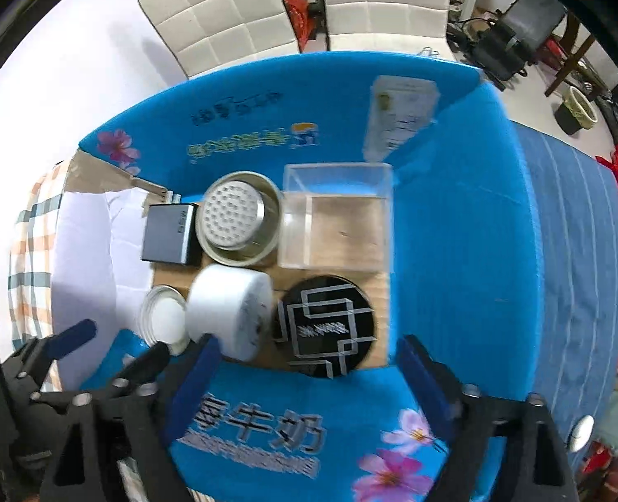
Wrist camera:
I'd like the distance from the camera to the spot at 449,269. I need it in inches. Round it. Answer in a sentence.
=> Relative to the camera, the spot at 449,269 sits at a depth of 5 in.
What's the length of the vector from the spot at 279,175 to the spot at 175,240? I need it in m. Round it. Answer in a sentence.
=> The estimated distance from the spot at 175,240 to the spot at 279,175 is 0.09 m.
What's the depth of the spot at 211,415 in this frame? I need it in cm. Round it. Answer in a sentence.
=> The estimated depth of the spot at 211,415 from the camera is 14 cm.
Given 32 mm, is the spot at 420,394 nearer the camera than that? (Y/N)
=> N
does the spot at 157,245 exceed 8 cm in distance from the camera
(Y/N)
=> Y
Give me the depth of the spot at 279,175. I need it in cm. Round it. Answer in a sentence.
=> The spot at 279,175 lies at roughly 18 cm from the camera.
